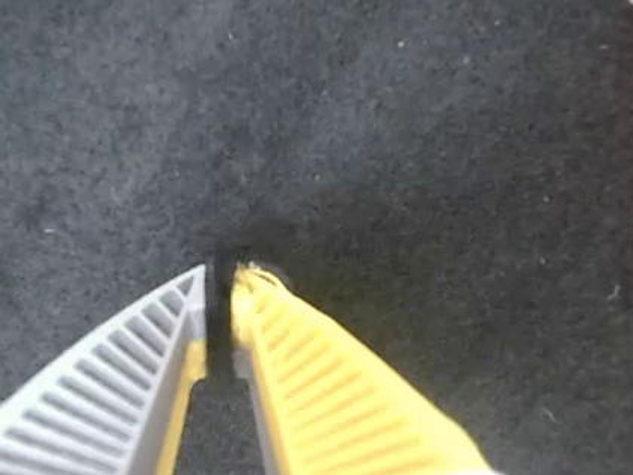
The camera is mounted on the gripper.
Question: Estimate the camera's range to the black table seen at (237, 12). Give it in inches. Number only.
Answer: 4.3

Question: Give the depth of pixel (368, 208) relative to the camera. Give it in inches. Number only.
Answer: 4.9

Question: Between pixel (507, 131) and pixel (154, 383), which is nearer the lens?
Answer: pixel (154, 383)

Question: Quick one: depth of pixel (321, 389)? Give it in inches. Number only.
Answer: 3.9

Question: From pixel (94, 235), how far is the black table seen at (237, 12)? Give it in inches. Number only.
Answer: 1.9

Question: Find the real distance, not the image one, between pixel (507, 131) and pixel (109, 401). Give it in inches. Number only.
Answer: 3.1

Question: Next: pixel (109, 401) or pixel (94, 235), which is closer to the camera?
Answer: pixel (109, 401)

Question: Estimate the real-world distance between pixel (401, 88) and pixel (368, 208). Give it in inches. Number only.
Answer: 0.9

